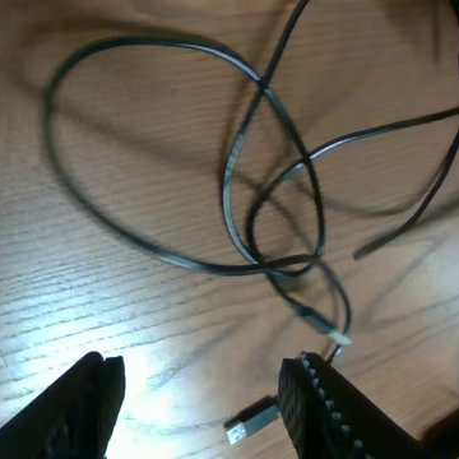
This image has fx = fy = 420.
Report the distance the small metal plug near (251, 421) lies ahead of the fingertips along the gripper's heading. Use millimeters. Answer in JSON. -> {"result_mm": 130}
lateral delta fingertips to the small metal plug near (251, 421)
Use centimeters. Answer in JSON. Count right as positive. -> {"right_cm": 3}
